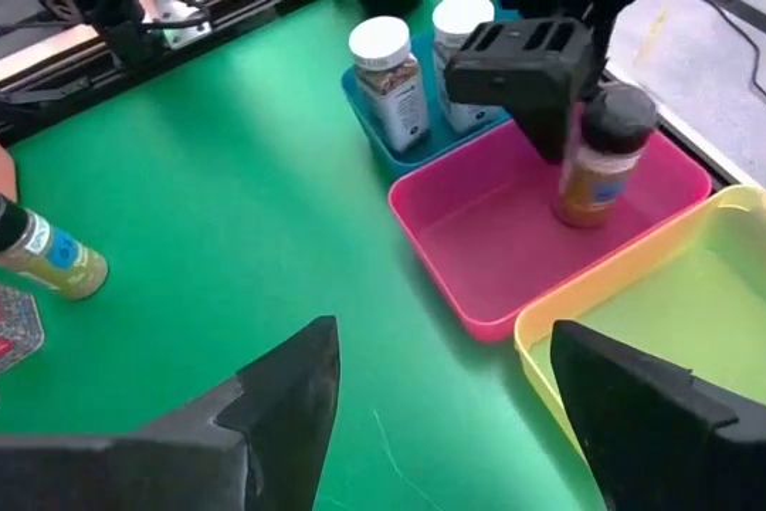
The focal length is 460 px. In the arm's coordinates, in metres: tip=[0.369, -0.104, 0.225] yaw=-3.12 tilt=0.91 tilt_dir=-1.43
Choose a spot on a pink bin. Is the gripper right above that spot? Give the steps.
Pink bin: pixel (500, 253)
Going straight down, the gripper lands at: (474, 465)
Error right in the picture ~ 0.031 m
Error up in the picture ~ 0.152 m
Picture right, in the arm's axes = (cos(yaw), sin(yaw)) = (cos(-3.12), sin(-3.12)) = (-1.000, -0.022)
Picture up, in the arm's axes = (-sin(yaw), cos(yaw)) = (0.022, -1.000)
Move = error right * picture right + error up * picture up = 0.031 * (-1.000, -0.022) + 0.152 * (0.022, -1.000) = (-0.028, -0.153) m
Goal = tip + move = (0.369, -0.104) + (-0.028, -0.153) = (0.341, -0.257) m
Distance to move = sqrt((-0.028)**2 + (-0.153)**2) = 0.156 m
Lined up (within 0.02 m)? 0.156 >= 0.02, so no
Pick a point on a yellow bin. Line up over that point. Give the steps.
Yellow bin: pixel (722, 295)
Going straight down, the gripper lands at: (474, 465)
Error right in the picture ~ 0.181 m
Error up in the picture ~ 0.105 m
Picture right, in the arm's axes = (cos(yaw), sin(yaw)) = (cos(-3.12), sin(-3.12)) = (-1.000, -0.022)
Picture up, in the arm's axes = (-sin(yaw), cos(yaw)) = (0.022, -1.000)
Move = error right * picture right + error up * picture up = 0.181 * (-1.000, -0.022) + 0.105 * (0.022, -1.000) = (-0.179, -0.109) m
Goal = tip + move = (0.369, -0.104) + (-0.179, -0.109) = (0.190, -0.213) m
Distance to move = sqrt((-0.179)**2 + (-0.109)**2) = 0.210 m
Lined up to begin with (within 0.02 m)? 0.210 >= 0.02, so no
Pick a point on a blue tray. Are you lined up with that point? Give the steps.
Blue tray: pixel (439, 135)
Going straight down, the gripper lands at: (474, 465)
Error right in the picture ~ -0.013 m
Error up in the picture ~ 0.281 m
Picture right, in the arm's axes = (cos(yaw), sin(yaw)) = (cos(-3.12), sin(-3.12)) = (-1.000, -0.022)
Picture up, in the arm's axes = (-sin(yaw), cos(yaw)) = (0.022, -1.000)
Move = error right * picture right + error up * picture up = -0.013 * (-1.000, -0.022) + 0.281 * (0.022, -1.000) = (0.019, -0.281) m
Goal = tip + move = (0.369, -0.104) + (0.019, -0.281) = (0.388, -0.385) m
Distance to move = sqrt(0.019**2 + (-0.281)**2) = 0.282 m
Lined up (within 0.02 m)? 0.282 >= 0.02, so no
